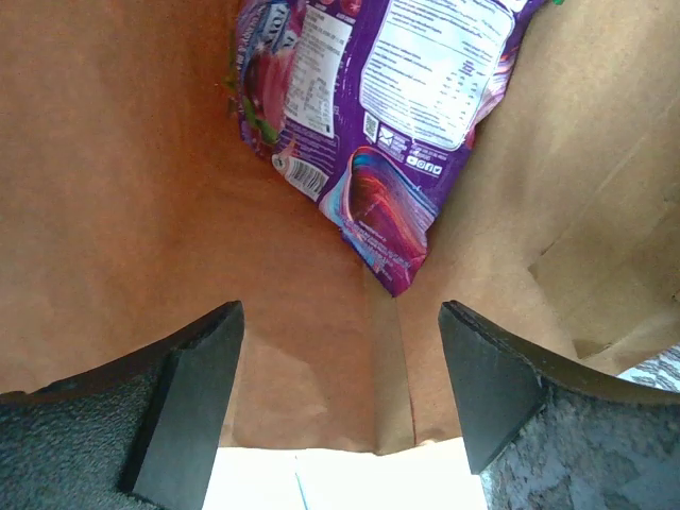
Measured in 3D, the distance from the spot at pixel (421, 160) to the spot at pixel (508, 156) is 3.7cm.
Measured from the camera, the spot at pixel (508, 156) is 17.1cm away.
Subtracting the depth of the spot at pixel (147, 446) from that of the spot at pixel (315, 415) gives 11.0cm.
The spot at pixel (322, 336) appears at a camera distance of 21.8cm.
